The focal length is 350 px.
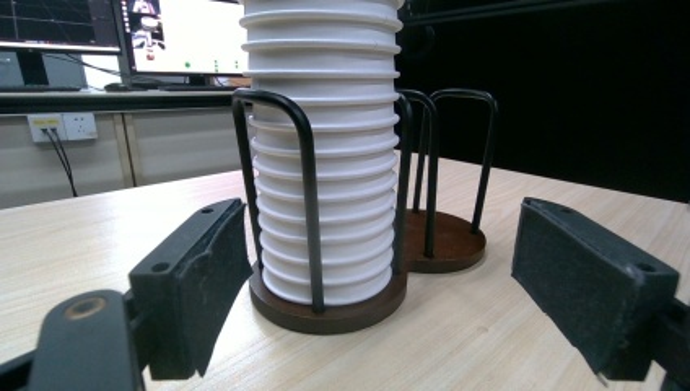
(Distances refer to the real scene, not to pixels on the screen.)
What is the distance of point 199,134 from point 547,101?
4.104ft

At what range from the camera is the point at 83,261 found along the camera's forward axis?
0.274 metres

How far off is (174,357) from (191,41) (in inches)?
70.79

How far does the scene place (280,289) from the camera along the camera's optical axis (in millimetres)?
212

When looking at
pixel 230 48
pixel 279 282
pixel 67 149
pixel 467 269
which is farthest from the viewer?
pixel 230 48

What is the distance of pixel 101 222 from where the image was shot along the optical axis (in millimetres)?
350

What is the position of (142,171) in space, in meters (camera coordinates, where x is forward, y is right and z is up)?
(1.357, -0.780, 0.089)

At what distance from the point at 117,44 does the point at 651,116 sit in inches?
69.74

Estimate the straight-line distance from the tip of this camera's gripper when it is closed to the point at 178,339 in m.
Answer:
0.066

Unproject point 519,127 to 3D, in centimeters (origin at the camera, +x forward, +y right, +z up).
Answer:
(82.2, 41.3, 15.7)

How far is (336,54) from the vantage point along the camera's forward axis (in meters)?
0.162

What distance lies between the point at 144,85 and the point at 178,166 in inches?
16.46

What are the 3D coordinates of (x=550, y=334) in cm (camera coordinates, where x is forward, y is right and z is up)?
(19.9, 11.8, -8.0)

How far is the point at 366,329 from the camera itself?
20.3 centimetres

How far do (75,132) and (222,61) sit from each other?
746 mm

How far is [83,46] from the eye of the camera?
1392mm

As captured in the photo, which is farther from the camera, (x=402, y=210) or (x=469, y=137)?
(x=469, y=137)

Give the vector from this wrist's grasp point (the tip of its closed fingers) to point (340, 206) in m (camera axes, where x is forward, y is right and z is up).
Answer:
(0.074, -0.012, 0.001)

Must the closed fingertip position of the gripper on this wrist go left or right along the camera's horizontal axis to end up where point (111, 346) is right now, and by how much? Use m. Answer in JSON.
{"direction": "left", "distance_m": 0.045}

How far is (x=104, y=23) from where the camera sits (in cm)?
141.2

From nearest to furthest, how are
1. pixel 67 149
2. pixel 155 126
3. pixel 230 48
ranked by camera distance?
1. pixel 67 149
2. pixel 155 126
3. pixel 230 48

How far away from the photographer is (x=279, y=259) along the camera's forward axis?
207mm

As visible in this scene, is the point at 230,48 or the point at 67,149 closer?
the point at 67,149

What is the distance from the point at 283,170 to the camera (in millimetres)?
183

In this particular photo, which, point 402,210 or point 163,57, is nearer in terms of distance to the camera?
point 402,210

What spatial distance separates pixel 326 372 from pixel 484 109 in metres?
0.820

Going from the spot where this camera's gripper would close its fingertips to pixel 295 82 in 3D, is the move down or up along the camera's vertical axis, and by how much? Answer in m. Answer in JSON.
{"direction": "up", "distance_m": 0.060}
